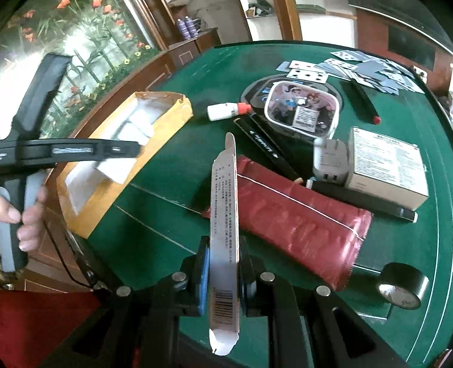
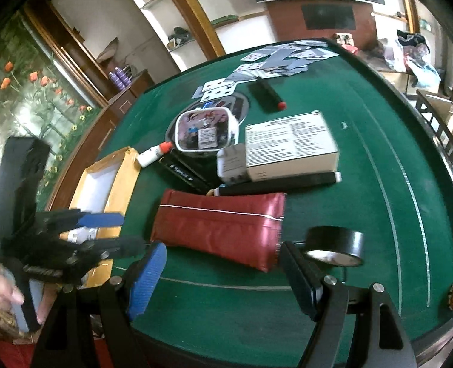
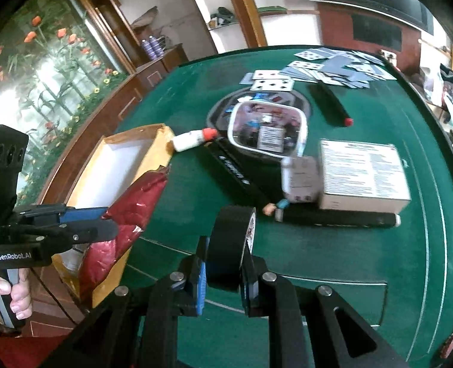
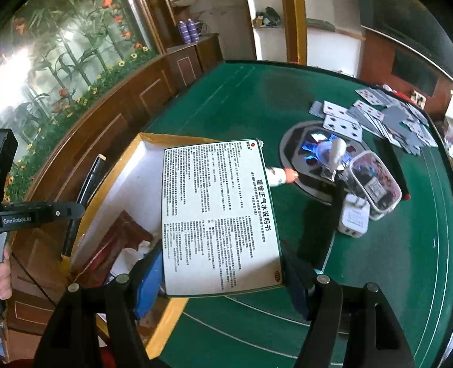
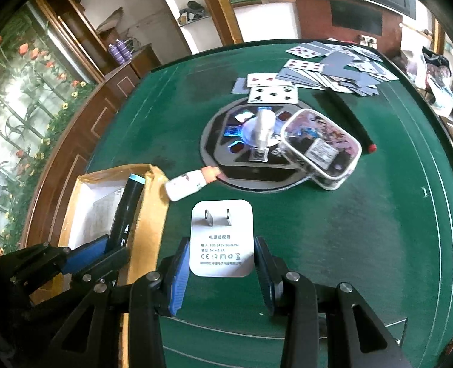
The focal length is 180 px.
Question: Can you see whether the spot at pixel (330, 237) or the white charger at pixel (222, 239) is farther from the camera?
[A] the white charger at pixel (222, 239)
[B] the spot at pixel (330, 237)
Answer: B

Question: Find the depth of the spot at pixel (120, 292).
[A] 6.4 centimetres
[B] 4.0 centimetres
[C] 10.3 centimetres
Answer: A

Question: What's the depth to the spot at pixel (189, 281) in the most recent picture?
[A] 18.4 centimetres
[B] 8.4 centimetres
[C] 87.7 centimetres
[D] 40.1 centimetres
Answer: A

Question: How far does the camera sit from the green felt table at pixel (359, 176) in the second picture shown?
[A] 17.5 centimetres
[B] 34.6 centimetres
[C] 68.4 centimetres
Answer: A

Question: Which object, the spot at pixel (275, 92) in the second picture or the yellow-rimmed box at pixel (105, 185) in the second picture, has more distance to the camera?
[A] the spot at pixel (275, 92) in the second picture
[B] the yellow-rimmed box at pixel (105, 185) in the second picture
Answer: B

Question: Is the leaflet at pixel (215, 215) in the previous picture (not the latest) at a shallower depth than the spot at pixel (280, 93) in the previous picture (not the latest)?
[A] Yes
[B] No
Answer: A

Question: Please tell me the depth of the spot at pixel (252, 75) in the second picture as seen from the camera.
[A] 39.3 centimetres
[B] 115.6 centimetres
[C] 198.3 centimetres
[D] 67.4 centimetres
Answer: A

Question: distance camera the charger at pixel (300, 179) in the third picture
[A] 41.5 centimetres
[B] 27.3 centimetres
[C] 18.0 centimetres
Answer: C

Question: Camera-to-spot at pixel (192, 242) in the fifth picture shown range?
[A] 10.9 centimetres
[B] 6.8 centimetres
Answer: A

